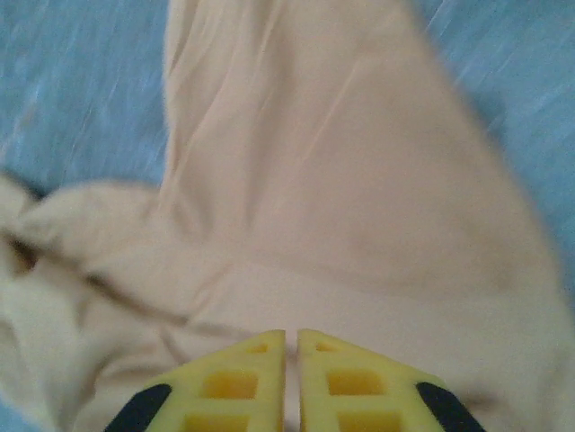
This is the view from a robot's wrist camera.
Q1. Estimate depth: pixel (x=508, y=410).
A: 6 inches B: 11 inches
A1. A

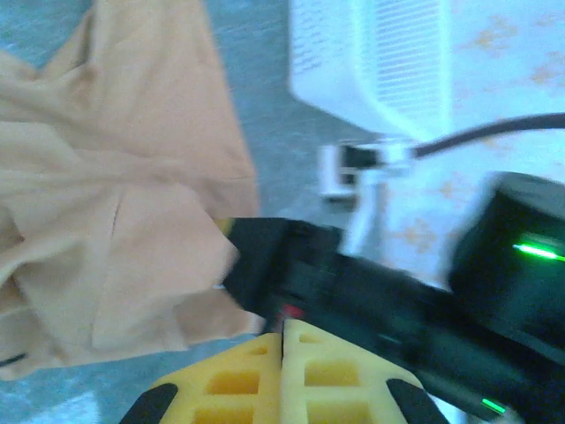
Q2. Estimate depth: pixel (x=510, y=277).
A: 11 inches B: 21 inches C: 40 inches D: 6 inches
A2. D

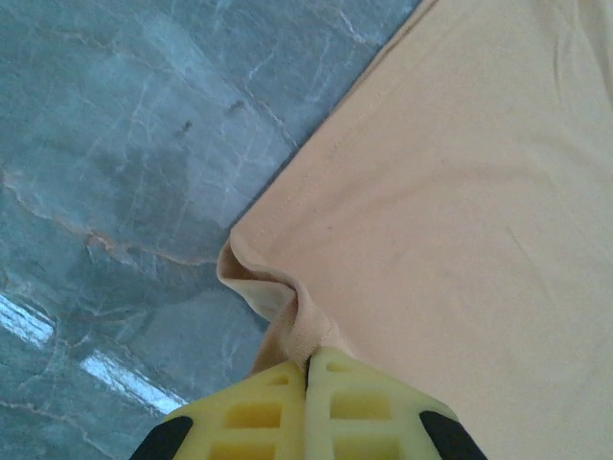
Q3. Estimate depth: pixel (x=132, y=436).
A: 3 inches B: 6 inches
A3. B

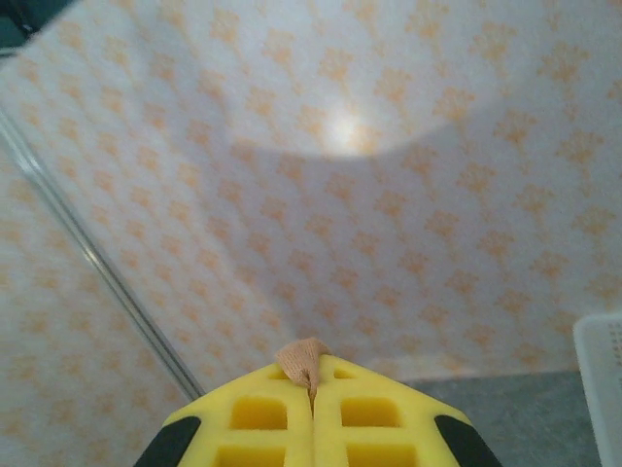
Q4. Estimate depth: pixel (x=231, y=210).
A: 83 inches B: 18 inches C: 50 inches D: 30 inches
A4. D

